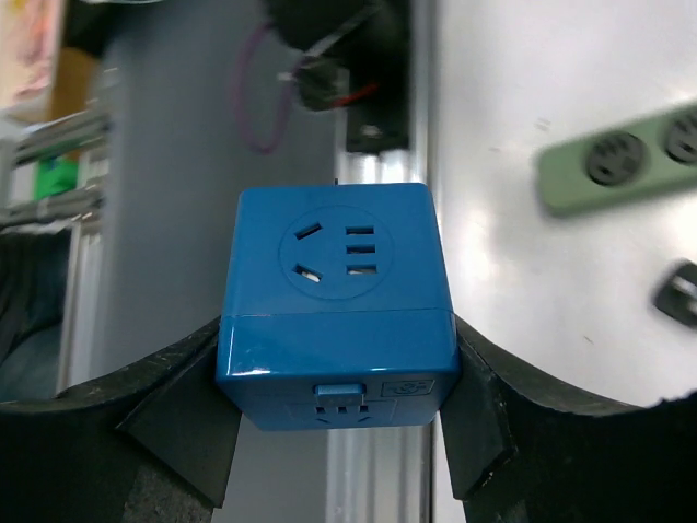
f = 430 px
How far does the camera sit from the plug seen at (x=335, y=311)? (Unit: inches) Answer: Roughly 4.2 in from the viewpoint.
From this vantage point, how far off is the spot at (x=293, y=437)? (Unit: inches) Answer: It's about 16.4 in away.
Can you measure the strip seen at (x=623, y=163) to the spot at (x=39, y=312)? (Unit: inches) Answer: About 43.4 in apart.
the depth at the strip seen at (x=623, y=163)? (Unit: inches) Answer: The strip seen at (x=623, y=163) sits about 10.7 in away.
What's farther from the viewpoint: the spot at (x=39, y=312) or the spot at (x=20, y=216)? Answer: That would be the spot at (x=39, y=312).
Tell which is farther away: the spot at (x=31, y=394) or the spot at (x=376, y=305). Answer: The spot at (x=31, y=394) is farther.
